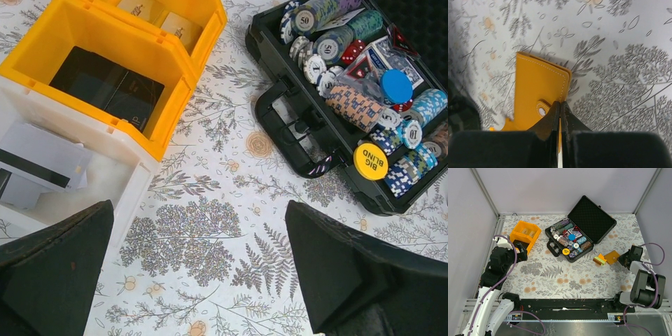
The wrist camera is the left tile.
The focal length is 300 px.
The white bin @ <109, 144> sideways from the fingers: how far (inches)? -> 4in left.
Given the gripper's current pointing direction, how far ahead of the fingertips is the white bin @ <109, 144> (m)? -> Approx. 0.15m.
